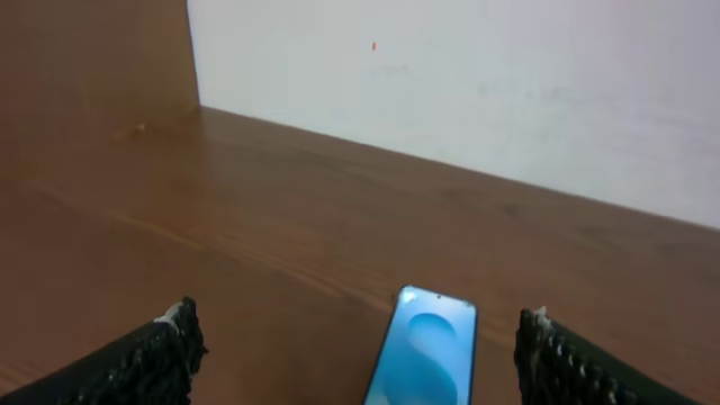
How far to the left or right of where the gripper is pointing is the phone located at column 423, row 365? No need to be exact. Roughly 0.05 m to the right for the phone located at column 423, row 365.
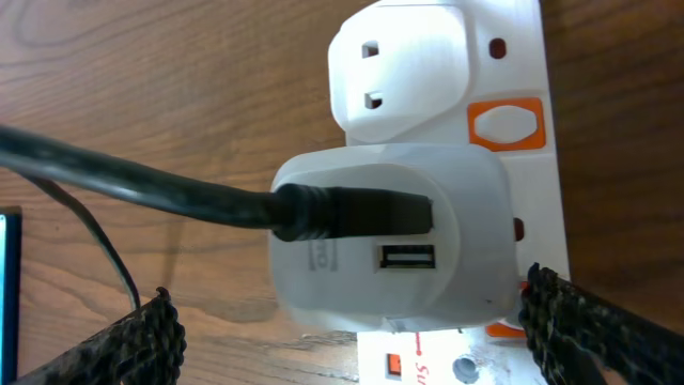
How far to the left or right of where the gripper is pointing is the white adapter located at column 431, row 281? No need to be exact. Roughly 0.02 m to the right for the white adapter located at column 431, row 281.
